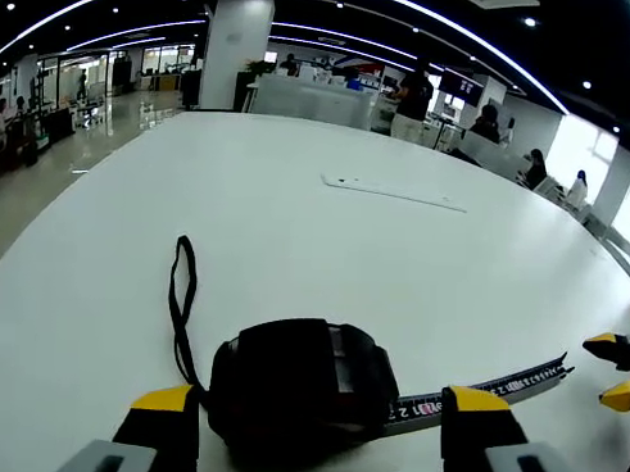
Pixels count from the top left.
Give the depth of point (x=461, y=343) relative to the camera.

around 20.6 cm

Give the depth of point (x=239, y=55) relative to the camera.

around 409.8 cm

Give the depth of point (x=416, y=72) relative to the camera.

around 244.7 cm

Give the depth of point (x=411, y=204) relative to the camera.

around 44.5 cm

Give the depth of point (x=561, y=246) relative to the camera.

around 53.3 cm

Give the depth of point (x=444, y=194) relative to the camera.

around 54.4 cm

